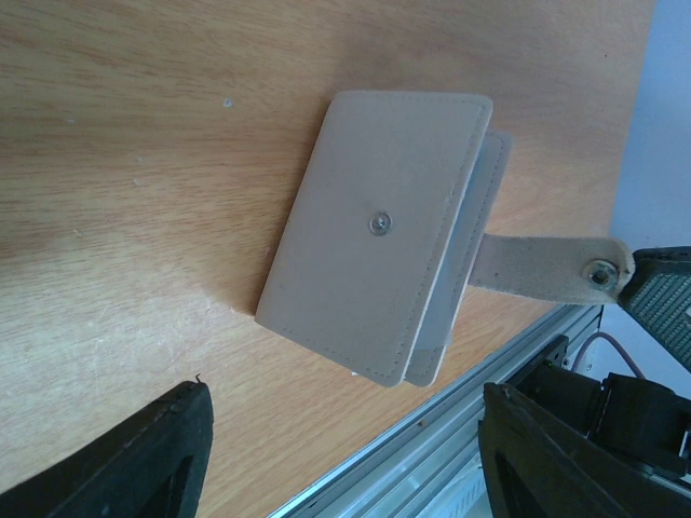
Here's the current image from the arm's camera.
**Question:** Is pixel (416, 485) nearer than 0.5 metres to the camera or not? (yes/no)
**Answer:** yes

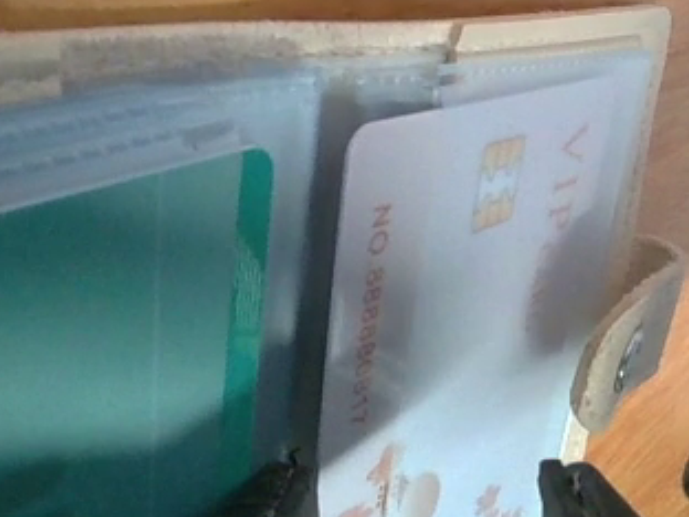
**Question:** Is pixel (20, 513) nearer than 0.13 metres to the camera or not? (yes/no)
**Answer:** yes

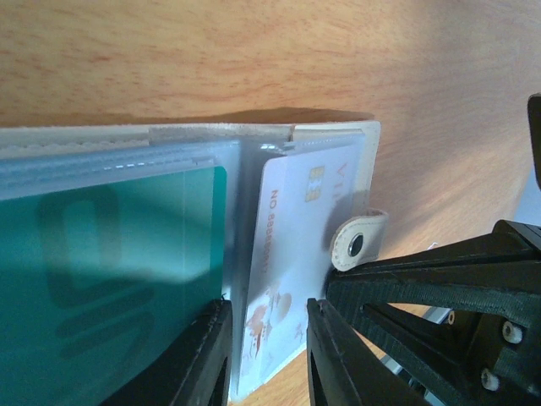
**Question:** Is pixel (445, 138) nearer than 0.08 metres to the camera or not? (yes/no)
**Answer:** no

